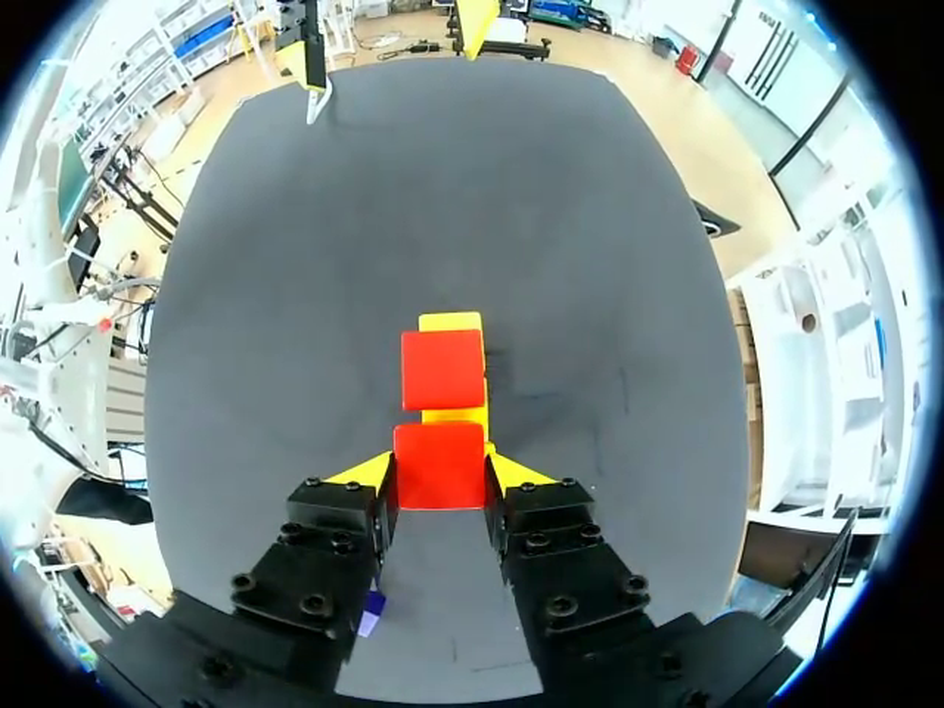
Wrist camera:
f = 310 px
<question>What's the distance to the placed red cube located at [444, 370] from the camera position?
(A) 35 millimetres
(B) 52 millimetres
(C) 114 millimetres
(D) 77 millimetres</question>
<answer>C</answer>
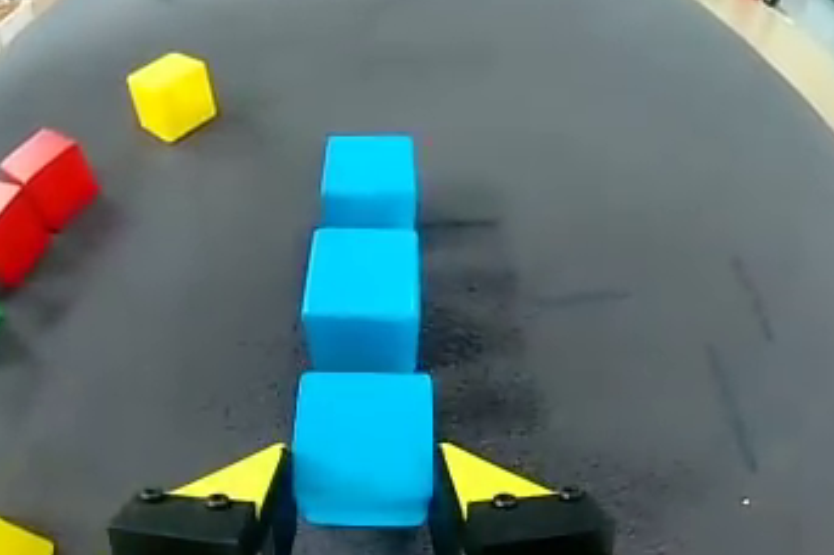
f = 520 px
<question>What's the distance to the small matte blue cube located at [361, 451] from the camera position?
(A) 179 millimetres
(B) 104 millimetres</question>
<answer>B</answer>
